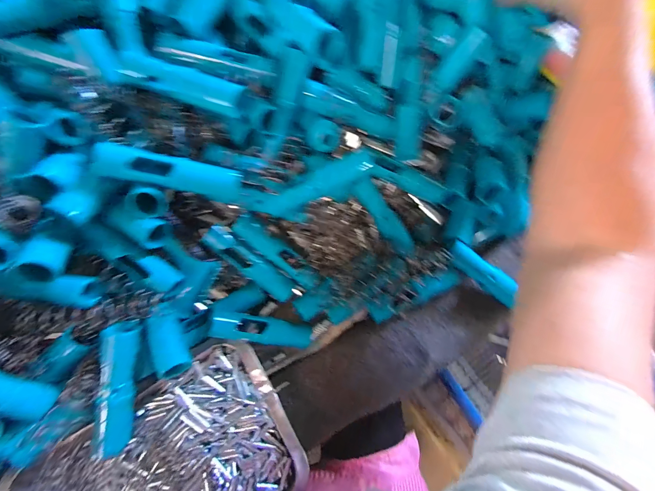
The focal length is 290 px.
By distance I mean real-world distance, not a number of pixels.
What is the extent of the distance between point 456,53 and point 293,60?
0.609 feet

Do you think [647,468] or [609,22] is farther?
[609,22]

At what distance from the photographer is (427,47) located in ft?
1.116

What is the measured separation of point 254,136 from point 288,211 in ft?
0.303

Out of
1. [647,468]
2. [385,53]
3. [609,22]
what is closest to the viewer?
[647,468]

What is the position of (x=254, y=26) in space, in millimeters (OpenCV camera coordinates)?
(-80, -241, 317)

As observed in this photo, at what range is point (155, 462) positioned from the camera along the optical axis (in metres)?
0.283

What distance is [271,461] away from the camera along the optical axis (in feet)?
0.965

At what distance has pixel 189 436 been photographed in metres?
0.288

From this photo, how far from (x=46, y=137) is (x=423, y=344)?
17.65 inches

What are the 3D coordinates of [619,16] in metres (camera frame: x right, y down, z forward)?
(0.216, -0.169, 0.213)

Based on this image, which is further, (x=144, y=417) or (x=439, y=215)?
(x=439, y=215)

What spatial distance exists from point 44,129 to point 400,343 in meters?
0.427

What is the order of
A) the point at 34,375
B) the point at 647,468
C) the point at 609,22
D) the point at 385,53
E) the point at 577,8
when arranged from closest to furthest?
the point at 647,468
the point at 609,22
the point at 577,8
the point at 34,375
the point at 385,53

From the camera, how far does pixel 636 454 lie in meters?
0.139

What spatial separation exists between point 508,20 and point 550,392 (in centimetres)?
36.9

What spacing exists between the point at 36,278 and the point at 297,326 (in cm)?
25.1

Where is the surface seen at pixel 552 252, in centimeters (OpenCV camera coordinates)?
(19.1, 0.6, 24.3)

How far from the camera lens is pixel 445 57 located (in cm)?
33.5

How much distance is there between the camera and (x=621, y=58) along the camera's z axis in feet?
0.701

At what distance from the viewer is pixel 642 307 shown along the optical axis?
0.201 m

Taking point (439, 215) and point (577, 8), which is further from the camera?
point (439, 215)

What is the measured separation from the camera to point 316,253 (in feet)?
1.213
